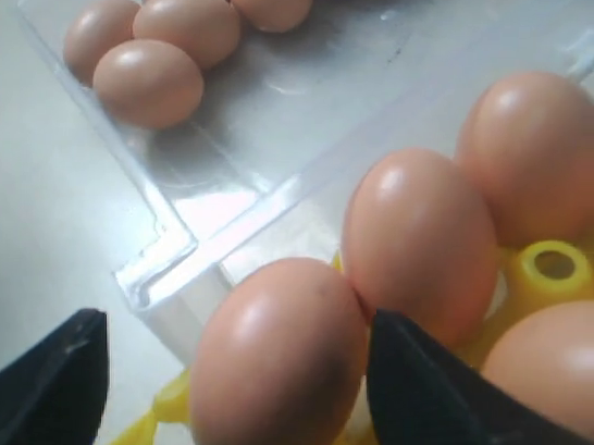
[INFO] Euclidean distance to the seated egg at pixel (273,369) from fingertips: 0.9 cm
